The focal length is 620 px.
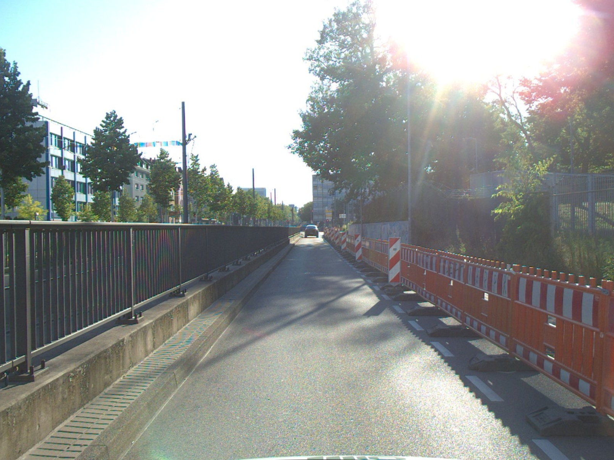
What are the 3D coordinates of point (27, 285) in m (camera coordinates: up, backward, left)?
(-0.35, -4.15, 1.85)

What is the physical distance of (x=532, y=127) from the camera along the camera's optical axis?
3644 cm

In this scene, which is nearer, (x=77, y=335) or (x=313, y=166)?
(x=77, y=335)

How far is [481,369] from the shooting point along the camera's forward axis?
6815 millimetres

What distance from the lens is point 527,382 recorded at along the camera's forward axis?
630 cm

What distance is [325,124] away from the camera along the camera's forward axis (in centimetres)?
6288

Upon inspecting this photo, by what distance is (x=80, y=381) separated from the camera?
14.9 feet

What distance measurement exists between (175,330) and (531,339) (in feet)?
14.0

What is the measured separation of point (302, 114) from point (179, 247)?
55.6 m

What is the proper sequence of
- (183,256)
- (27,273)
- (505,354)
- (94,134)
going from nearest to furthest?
(27,273), (505,354), (183,256), (94,134)

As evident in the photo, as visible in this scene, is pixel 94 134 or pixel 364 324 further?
pixel 94 134

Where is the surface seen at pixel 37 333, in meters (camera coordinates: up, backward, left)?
(-0.69, -4.35, 1.87)

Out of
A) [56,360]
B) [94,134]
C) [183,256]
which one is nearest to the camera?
[56,360]

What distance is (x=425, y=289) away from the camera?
1251 centimetres

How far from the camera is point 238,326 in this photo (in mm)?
9763

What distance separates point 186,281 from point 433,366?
4188 mm

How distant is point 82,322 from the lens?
519cm

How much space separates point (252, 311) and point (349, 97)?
41991 millimetres

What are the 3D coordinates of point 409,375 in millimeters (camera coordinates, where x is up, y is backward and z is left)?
(-1491, -6613, -1100)

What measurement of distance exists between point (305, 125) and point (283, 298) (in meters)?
51.0

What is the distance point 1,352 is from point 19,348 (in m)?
0.24

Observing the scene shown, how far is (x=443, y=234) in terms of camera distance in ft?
98.2

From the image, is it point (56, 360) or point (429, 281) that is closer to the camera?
point (56, 360)
